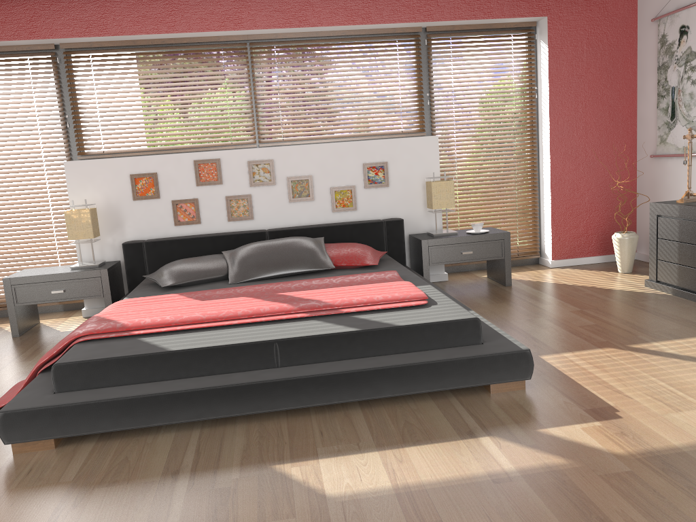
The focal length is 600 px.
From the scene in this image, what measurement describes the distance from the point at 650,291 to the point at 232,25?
364cm

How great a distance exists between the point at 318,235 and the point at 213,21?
5.97 feet

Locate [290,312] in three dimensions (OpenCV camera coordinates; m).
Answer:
(-0.28, 0.25, 2.93)

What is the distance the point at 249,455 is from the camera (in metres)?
2.22

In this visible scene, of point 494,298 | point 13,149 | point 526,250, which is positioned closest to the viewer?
point 494,298

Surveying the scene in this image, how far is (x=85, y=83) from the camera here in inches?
186

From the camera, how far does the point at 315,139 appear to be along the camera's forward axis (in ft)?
16.6

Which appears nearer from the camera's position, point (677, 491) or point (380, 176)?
point (677, 491)

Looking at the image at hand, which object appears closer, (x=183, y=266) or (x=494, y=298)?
(x=183, y=266)

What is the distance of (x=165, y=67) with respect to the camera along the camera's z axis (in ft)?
15.6

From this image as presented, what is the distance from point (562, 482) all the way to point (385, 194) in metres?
3.26

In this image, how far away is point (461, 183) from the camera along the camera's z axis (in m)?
5.32

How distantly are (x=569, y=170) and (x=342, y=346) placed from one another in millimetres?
3393

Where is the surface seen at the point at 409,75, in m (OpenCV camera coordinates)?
(0.52, -1.55, 5.05)

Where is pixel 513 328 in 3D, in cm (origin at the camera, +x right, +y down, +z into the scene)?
(98, 40, 357)

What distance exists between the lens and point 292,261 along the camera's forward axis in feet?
13.3

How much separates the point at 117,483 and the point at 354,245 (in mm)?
2531

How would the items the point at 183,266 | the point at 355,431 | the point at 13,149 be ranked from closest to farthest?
the point at 355,431 → the point at 183,266 → the point at 13,149

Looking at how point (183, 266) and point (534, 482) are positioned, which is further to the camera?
point (183, 266)

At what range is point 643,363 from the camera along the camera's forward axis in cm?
286

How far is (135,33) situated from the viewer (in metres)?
4.54

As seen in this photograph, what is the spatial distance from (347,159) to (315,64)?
876 mm

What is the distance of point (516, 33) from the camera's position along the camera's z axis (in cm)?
518
